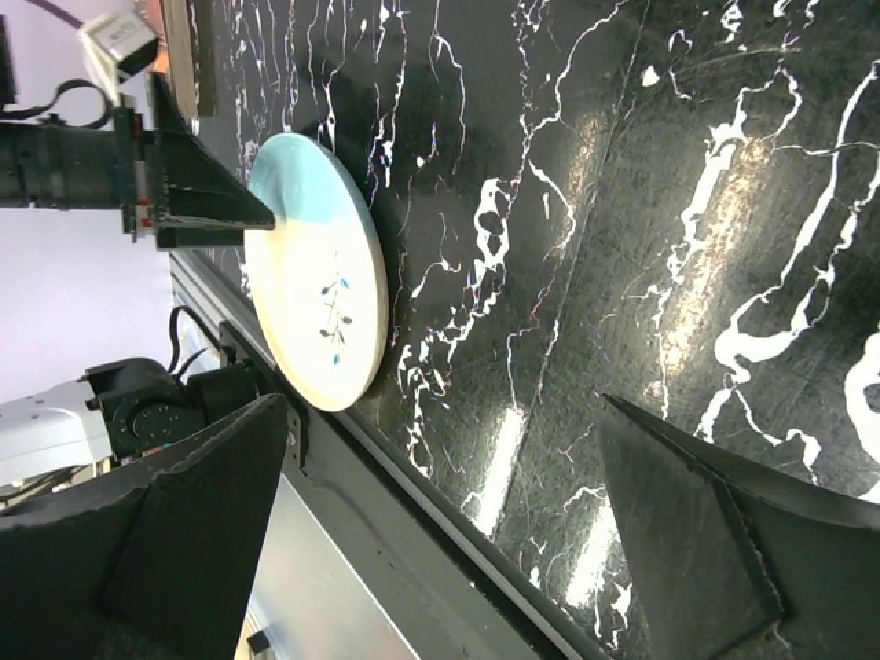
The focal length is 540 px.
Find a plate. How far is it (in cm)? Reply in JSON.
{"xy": [316, 268], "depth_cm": 39.8}
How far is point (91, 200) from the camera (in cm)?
36.8
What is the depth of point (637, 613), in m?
0.248
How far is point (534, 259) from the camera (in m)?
0.249
